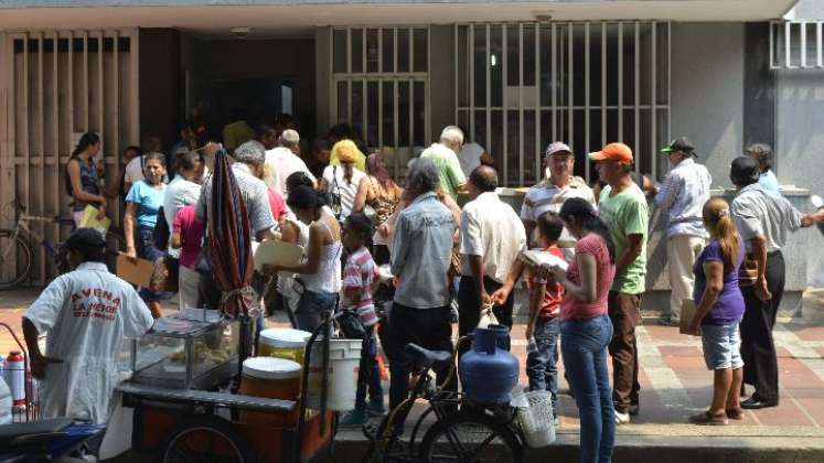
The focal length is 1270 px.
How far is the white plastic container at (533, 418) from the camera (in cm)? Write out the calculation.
Endpoints: (533, 390), (533, 448)
Real size ≈ 31.9 cm
Size in pixels = 448 − 390 = 58 px
Distance from the camera = focal length × real size / size in pixels = 1270 × 31.9 / 58 = 698.5 cm
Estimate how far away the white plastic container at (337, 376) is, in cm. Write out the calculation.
Endpoints: (334, 338), (334, 411)
Real size ≈ 39.5 cm
Size in pixels = 411 − 338 = 73 px
Distance from the camera = focal length × real size / size in pixels = 1270 × 39.5 / 73 = 687.2 cm
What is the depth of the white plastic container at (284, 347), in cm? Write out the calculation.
Endpoints: (258, 338), (305, 347)
Real size ≈ 27.3 cm
Size in pixels = √((305 − 258)² + (347 − 338)²) = 48 px
Distance from the camera = focal length × real size / size in pixels = 1270 × 27.3 / 48 = 722.3 cm
